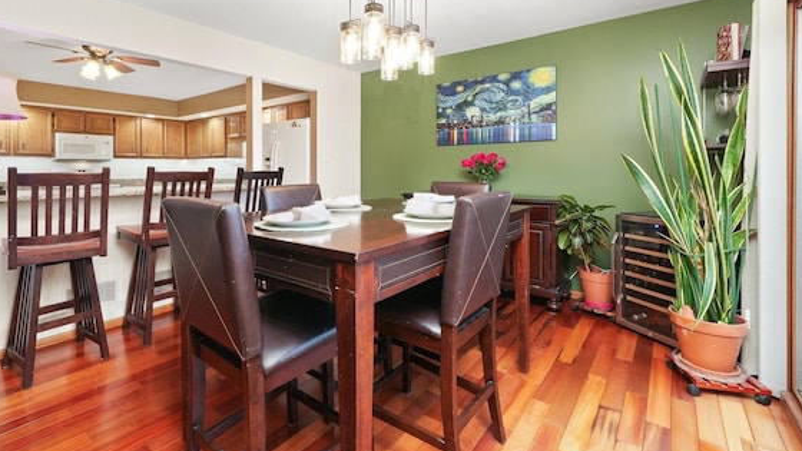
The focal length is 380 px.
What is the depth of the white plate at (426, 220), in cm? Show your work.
Edge pixels: (392, 216), (451, 223)
Actual span ≈ 25.0 cm
Span in the image = √((451 - 392)² + (223 - 216)²) = 59 px
Depth = focal length × actual span / span in the image = 380 × 25.0 / 59 = 161.0 cm
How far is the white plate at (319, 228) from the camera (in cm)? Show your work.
Edge pixels: (254, 228), (348, 224)
Actual span ≈ 34.5 cm
Span in the image = √((348 - 254)² + (228 - 224)²) = 94 px
Depth = focal length × actual span / span in the image = 380 × 34.5 / 94 = 139.5 cm
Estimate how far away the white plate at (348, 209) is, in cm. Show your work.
Edge pixels: (329, 209), (372, 208)
Actual span ≈ 22.5 cm
Span in the image = √((372 - 329)² + (209 - 208)²) = 43 px
Depth = focal length × actual span / span in the image = 380 × 22.5 / 43 = 198.8 cm
